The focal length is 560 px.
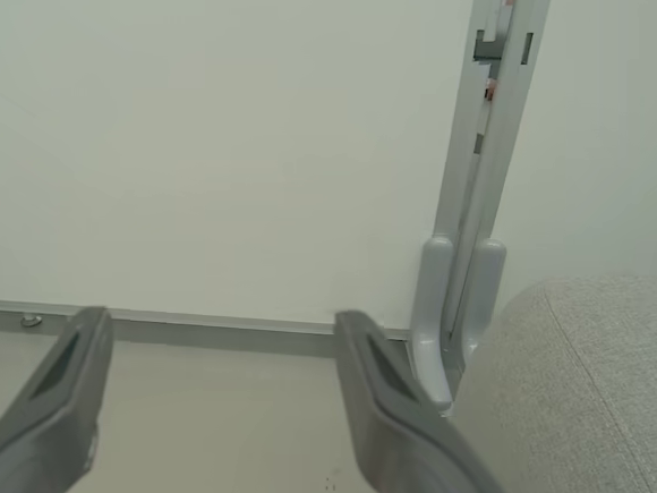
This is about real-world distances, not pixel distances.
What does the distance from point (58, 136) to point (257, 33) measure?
1.007 ft

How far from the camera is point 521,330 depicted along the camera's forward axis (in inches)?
19.56

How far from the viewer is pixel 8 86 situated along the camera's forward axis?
27.36 inches

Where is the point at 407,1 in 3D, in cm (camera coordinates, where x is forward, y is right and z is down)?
(68.3, 8.6, -27.8)

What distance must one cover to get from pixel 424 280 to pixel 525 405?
38.7 cm

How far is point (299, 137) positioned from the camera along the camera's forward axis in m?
0.74

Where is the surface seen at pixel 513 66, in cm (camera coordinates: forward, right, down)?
(71.5, 20.8, -20.7)

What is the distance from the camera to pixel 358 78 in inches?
28.15

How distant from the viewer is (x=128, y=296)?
84.1 centimetres

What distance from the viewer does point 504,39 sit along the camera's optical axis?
70.6cm

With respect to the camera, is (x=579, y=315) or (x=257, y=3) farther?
(x=257, y=3)

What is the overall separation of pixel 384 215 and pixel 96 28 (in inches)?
17.67

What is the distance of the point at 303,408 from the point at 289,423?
0.118ft

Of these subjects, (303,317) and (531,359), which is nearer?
(531,359)

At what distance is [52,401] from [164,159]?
71.0 centimetres

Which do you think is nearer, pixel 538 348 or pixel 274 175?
pixel 538 348

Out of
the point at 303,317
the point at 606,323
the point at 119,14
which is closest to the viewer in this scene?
the point at 606,323

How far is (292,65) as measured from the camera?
0.70m

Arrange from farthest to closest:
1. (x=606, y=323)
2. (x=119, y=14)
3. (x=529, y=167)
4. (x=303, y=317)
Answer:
1. (x=303, y=317)
2. (x=529, y=167)
3. (x=119, y=14)
4. (x=606, y=323)

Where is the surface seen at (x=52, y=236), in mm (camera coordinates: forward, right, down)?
(791, -419, -17)

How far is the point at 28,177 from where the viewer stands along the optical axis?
74.9 cm

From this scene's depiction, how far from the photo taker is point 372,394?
91mm

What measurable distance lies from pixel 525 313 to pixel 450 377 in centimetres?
31.6
